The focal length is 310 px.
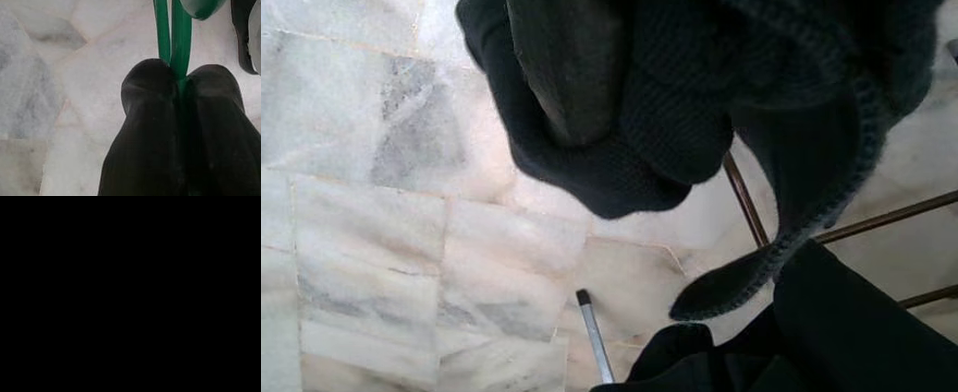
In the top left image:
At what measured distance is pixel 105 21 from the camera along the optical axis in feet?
2.009

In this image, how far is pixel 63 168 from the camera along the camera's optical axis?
0.758 meters

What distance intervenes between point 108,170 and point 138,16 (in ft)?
1.821

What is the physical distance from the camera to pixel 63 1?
2.004 ft

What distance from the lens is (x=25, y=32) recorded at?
64.8 cm

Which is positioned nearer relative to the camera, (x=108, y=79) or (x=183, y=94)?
(x=183, y=94)

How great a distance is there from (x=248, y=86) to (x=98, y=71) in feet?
1.007

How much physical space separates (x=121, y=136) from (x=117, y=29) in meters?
0.562

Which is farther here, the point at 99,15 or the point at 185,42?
the point at 99,15

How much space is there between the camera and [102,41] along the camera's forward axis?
630 mm

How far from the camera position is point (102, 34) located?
0.624 metres

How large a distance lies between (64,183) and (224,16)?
52.7 cm

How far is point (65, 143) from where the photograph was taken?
73.3 centimetres

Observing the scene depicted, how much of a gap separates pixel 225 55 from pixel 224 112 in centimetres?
55.8

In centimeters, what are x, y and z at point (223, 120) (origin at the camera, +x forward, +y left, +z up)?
(6.9, -2.1, -0.5)

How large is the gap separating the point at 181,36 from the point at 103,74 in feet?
1.860

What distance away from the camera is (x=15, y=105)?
716mm

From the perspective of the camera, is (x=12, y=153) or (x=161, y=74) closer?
(x=161, y=74)

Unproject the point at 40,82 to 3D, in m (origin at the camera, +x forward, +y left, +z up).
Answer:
(0.686, 0.192, 0.035)

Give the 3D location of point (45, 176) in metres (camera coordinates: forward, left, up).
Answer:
(0.773, 0.197, -0.183)

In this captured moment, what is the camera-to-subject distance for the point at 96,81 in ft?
2.182

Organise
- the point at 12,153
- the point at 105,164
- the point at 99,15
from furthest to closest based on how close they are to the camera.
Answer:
the point at 12,153, the point at 99,15, the point at 105,164

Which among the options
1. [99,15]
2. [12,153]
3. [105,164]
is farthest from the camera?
[12,153]
